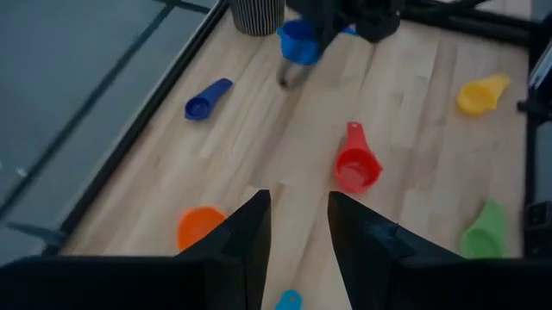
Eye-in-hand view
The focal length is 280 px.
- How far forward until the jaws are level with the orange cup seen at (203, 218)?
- 29.8 cm.
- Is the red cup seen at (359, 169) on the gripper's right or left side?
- Right.
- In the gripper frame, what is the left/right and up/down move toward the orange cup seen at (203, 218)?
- Left by 13.2 cm, then down by 19.4 cm.
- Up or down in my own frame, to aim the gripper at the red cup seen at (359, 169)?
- Down.
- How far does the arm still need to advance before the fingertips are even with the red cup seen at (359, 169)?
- 37.6 cm.
